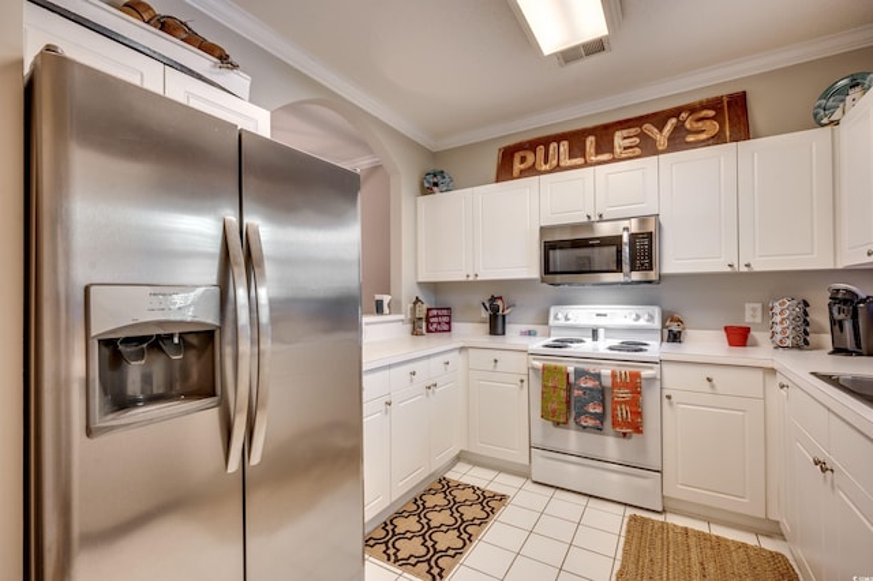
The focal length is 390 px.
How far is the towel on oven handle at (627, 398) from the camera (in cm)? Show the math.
Opposite edges: (626, 369), (626, 435)
Actual size ≈ 36.2 cm
Apparent size = 435 - 369 = 66 px
Depth = focal length * actual size / apparent size = 390 * 36.2 / 66 = 213.9 cm
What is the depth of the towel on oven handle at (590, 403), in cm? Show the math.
Opposite edges: (588, 367), (588, 430)
Actual size ≈ 36.1 cm
Apparent size = 430 - 367 = 63 px
Depth = focal length * actual size / apparent size = 390 * 36.1 / 63 = 223.5 cm
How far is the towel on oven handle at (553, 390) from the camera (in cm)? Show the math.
Opposite edges: (555, 363), (555, 424)
Actual size ≈ 36.8 cm
Apparent size = 424 - 363 = 61 px
Depth = focal length * actual size / apparent size = 390 * 36.8 / 61 = 235.3 cm
